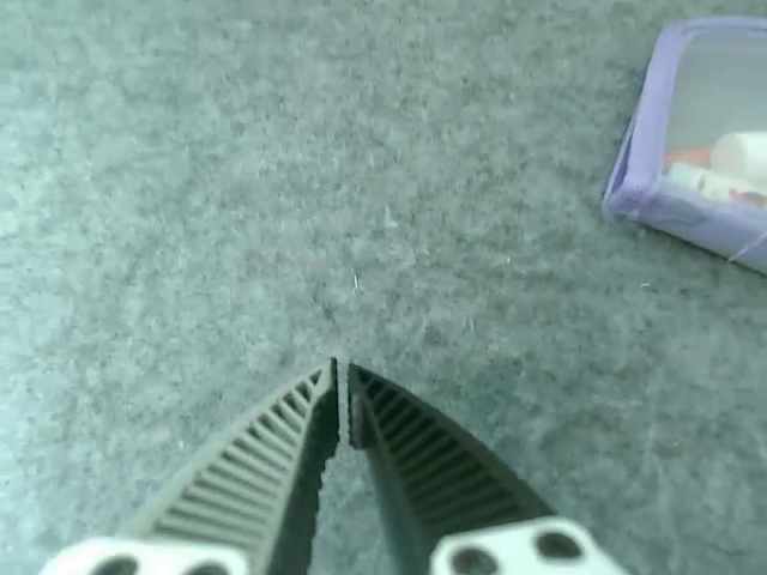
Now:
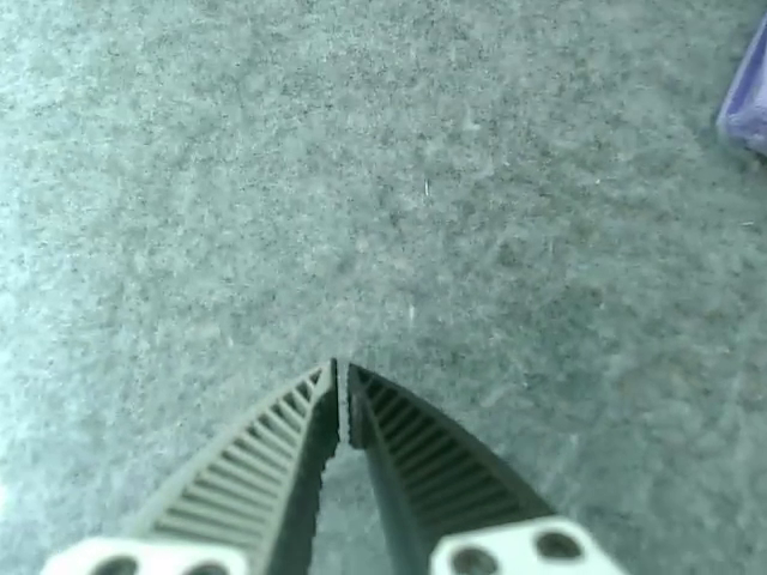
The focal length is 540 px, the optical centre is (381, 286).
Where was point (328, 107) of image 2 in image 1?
[262, 216]
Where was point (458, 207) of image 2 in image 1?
[386, 296]
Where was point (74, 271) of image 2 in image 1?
[29, 392]
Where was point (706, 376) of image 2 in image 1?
[624, 429]
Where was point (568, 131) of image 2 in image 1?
[479, 218]
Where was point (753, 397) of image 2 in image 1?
[669, 444]
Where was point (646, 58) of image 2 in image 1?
[540, 148]
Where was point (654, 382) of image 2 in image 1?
[578, 440]
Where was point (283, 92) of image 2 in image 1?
[221, 206]
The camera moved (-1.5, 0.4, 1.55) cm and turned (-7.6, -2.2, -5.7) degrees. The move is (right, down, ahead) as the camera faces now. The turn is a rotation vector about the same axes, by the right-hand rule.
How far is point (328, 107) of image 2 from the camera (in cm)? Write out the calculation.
Same point in image 1: (262, 216)
Lens distortion: small
Corrected for the turn = (262, 216) rotated by (7.6, 2.2, 5.7) degrees = (292, 132)
Shift in x = 292 - 328 = -36 px
Pixels from centre = 292 - 381 = -89 px
Depth = (focal length · move right - pixels from centre · move ahead) / shift = (540 · (-1.5) - (-89) · 1.55) / (-36) = (-810 - (-137.95)) / (-36) = -672.05 / (-36) = 18.7 cm
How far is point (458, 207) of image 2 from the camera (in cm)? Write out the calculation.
Same point in image 1: (386, 296)
Lens distortion: small
Corrected for the turn = (386, 296) rotated by (7.6, 2.2, 5.7) degrees = (409, 226)
Shift in x = 409 - 458 = -49 px
Pixels from centre = 409 - 381 = 28 px
Depth = (focal length · move right - pixels from centre · move ahead) / shift = (540 · (-1.5) - 28 · 1.55) / (-49) = (-810 - 43.4) / (-49) = -853.4 / (-49) = 17.4 cm
